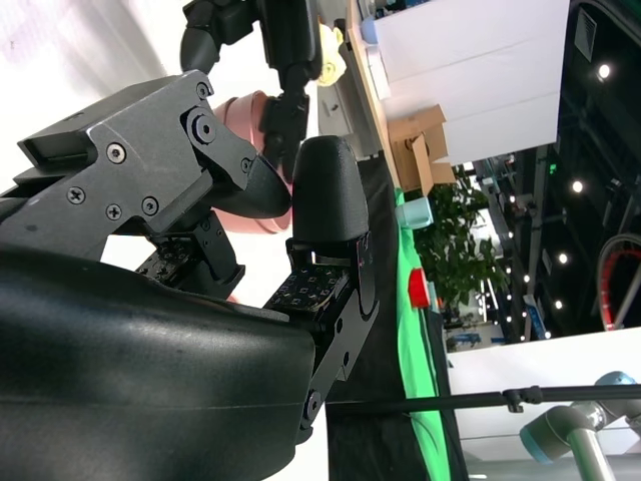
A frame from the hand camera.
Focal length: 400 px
Measured in 3D, the distance from the spot at (449, 271) to the spot at (562, 296) is 6 feet.
Going straight from the spot at (504, 458) to the spot at (456, 296) covers 7 feet.
The camera is separated from the spot at (603, 105) by 11 feet.
The spot at (578, 433) lies at roughly 4 feet from the camera.
Between the spot at (603, 105) and the spot at (440, 95), the distance is 7 feet.
Of the spot at (456, 296) and the spot at (440, 95), nearest the camera position is the spot at (440, 95).
Of the pair the spot at (504, 458) and the spot at (449, 271), the one farther out is the spot at (449, 271).
